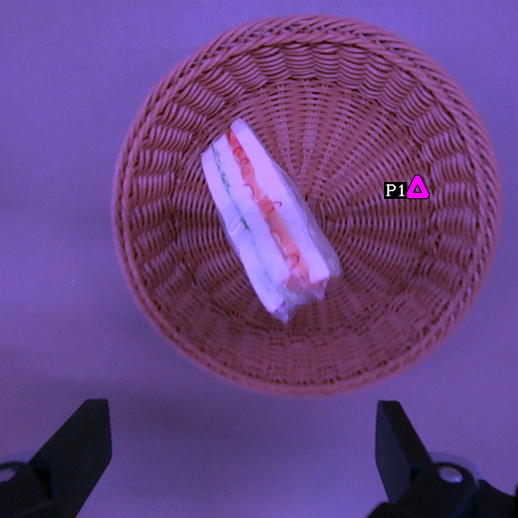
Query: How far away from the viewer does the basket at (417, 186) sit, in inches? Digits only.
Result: 14.5
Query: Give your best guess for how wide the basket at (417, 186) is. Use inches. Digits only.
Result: 11.3
